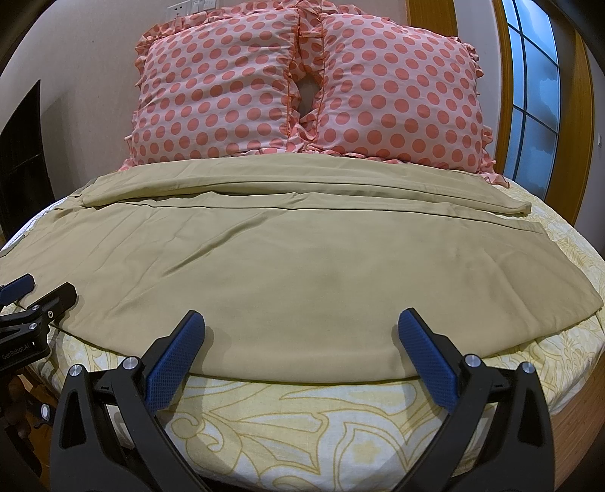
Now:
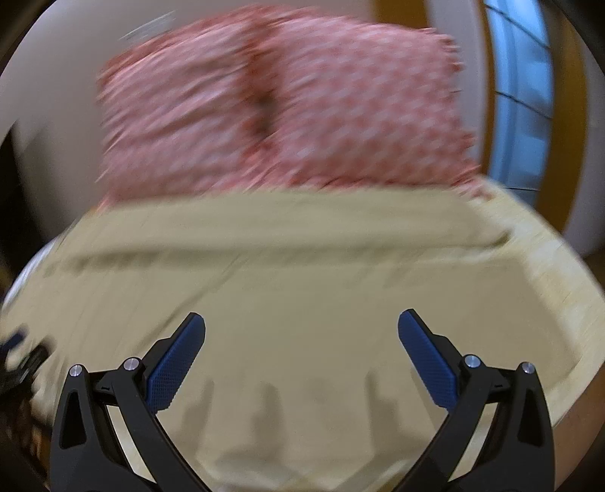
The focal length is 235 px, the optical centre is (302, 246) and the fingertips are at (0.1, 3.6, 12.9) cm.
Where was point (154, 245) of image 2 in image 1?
[191, 187]
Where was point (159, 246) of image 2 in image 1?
[196, 188]
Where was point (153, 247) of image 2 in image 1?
[189, 189]
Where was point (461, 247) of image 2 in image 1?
[491, 212]
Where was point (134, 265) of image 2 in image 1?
[165, 206]
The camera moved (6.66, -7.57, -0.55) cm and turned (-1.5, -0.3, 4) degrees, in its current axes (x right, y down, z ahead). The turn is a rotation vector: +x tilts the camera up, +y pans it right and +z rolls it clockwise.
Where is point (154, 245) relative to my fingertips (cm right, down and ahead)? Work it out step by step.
Same point in image 1: (191, 187)
Lens distortion: too large to triangulate
Depth by eye ≈ 27.1 cm
Right of the camera ≈ -20.0 cm
Down from the camera ≈ -0.1 cm
Offset = (right, down, depth) - fingertips = (-20.0, -0.1, 27.1) - (0.1, 3.6, 12.9) = (-20.1, -3.7, 14.2) cm
Would closing now pinch that exact spot? no
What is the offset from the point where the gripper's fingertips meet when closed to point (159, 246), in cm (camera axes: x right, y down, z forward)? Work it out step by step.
Same point in image 1: (196, 188)
Lens distortion: too large to triangulate
Depth by eye ≈ 27.0 cm
Right of the camera ≈ -19.1 cm
Down from the camera ≈ 0.0 cm
Offset = (right, down, depth) - fingertips = (-19.1, 0.0, 27.0) - (0.1, 3.6, 12.9) = (-19.2, -3.6, 14.1) cm
Would closing now pinch that exact spot? no
